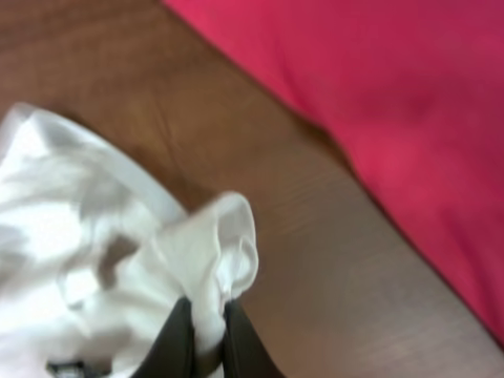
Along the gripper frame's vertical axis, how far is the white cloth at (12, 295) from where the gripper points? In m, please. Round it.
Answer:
0.04 down
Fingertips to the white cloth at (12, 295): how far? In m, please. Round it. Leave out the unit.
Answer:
0.12
